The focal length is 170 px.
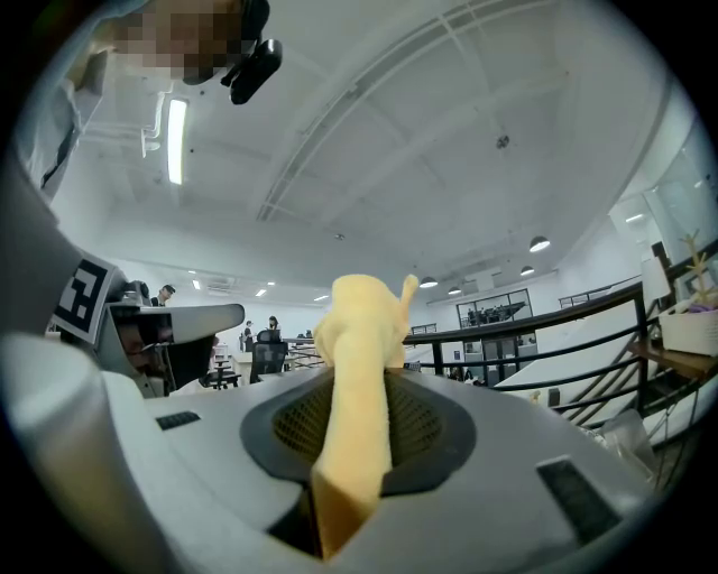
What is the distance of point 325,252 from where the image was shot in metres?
4.074

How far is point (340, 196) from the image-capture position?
305.4 centimetres

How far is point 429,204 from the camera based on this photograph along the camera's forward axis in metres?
3.329

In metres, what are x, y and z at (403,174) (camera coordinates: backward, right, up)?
(-2.621, 0.757, 1.898)

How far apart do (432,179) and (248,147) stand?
3.069 metres

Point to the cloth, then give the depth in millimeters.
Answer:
(361, 370), 89 millimeters

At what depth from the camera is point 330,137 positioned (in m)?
1.928

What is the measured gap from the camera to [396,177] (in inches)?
106.34

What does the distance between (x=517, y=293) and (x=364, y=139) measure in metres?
6.571

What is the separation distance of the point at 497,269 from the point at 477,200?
10.894 feet

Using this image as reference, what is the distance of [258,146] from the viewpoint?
5.880 ft

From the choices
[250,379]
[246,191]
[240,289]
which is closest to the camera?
[250,379]

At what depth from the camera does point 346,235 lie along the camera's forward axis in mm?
4365

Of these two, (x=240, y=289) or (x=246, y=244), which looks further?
(x=240, y=289)

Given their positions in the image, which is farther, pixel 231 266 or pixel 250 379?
pixel 231 266

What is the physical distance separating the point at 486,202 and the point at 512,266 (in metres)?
3.280

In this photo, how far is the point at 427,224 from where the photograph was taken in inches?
156.60

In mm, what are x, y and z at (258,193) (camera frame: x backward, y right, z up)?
(-2443, -1720, 1526)
